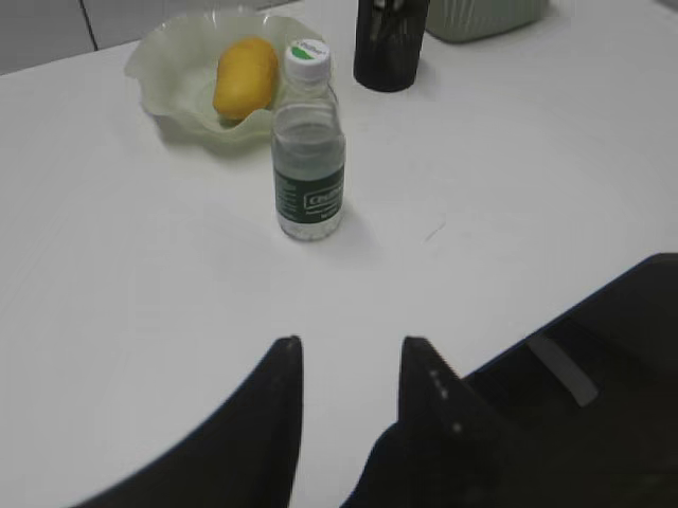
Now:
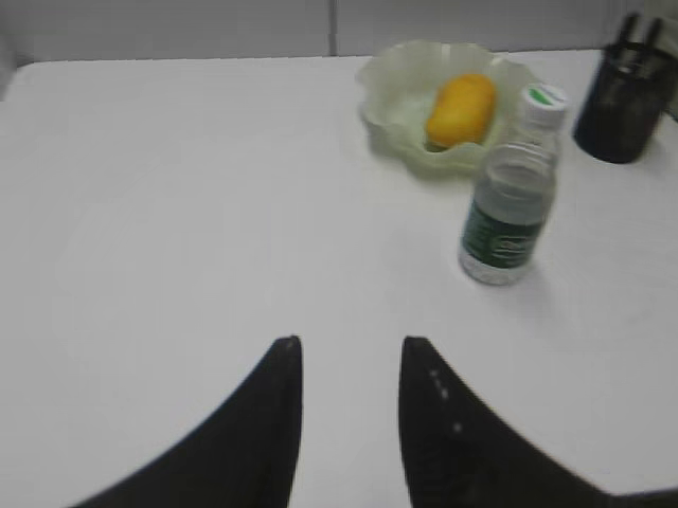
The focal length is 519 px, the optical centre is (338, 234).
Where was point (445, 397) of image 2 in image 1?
on the gripper
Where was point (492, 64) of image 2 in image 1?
[263, 23]
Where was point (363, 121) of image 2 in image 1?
[148, 113]
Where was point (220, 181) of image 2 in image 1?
[3, 222]
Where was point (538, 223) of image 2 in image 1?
[338, 171]
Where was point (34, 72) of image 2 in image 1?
out of view
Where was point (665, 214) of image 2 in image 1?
[446, 128]
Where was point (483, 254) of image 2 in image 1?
[298, 215]
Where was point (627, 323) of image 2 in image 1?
[438, 234]
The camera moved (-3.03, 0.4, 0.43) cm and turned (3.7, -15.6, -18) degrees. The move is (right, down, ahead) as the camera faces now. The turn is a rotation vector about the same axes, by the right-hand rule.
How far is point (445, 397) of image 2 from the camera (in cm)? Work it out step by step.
Same point in image 1: it moves with the camera, so can't triangulate
Depth ≈ 8.9 cm
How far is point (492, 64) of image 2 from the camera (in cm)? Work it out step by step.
Same point in image 1: (263, 23)
Lens distortion: small
Without the rotation = (263, 23) rotated by (-3.7, 15.6, 18) degrees = (466, 67)
Disparity in x = 466 − 492 = -26 px
Pixels from centre = 466 − 338 = 128 px
Depth = (focal length × move right − pixels from centre × move ahead) / disparity = (519 × (-3.03) − 128 × 0.43) / (-26) = (-1572.57 − 55.04) / (-26) = -1627.61 / (-26) = 62.6 cm
